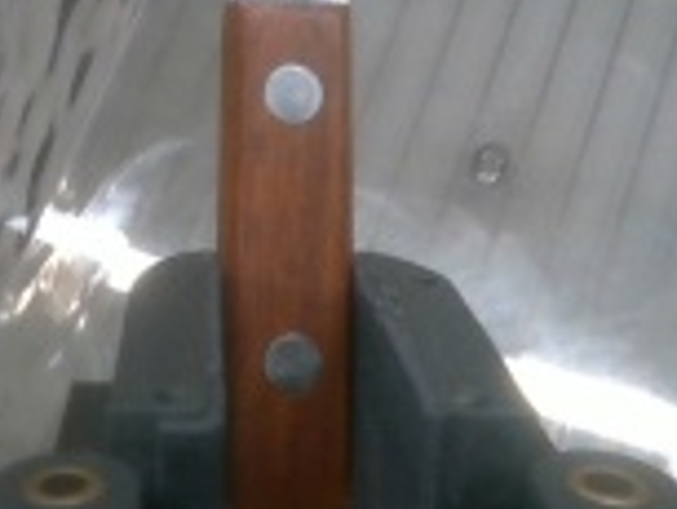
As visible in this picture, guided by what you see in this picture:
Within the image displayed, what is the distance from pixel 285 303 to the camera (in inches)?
3.38

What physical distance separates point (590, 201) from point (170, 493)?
5.31 inches

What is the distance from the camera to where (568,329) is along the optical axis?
0.18 meters

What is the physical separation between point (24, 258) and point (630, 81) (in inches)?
4.76

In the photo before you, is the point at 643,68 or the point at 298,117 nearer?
the point at 298,117

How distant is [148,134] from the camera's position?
183 millimetres

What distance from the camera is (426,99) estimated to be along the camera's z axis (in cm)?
19.0

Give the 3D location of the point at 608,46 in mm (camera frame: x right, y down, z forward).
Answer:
(52, -41, 198)

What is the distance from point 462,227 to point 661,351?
0.135 feet

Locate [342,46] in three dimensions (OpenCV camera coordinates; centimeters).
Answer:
(0.0, -1.8, 8.5)

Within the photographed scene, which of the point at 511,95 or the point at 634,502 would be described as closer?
the point at 634,502

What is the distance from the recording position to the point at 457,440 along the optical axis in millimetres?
72

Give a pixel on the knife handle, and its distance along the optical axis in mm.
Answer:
(280,400), 87 mm

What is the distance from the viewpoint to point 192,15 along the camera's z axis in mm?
191

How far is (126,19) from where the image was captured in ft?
0.59

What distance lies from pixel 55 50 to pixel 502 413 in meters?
0.10

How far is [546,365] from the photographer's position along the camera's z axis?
0.18 metres

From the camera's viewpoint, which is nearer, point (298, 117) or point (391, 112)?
point (298, 117)
